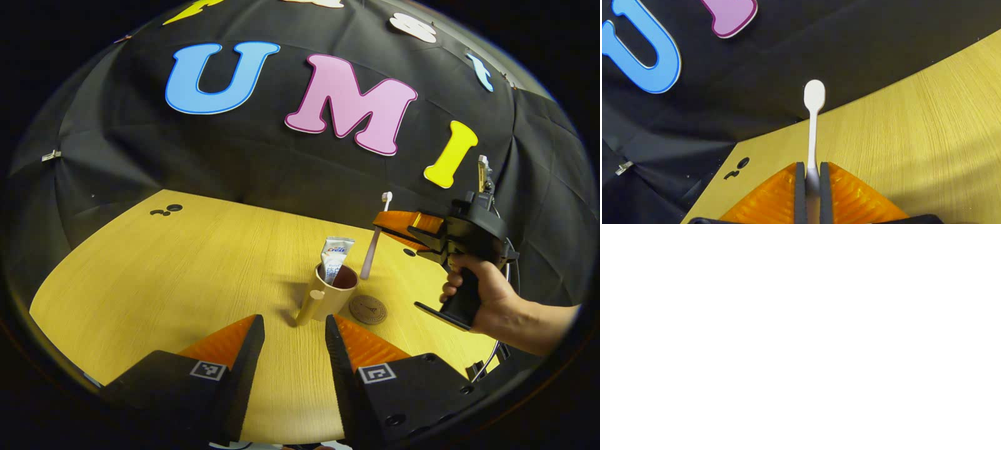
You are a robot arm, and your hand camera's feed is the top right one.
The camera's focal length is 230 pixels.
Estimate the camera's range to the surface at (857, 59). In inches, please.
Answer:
17.7 inches or so.
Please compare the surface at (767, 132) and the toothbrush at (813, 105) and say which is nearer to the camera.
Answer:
The toothbrush at (813, 105), it seems.
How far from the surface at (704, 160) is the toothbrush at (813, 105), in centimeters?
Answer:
approx 79.1 centimeters
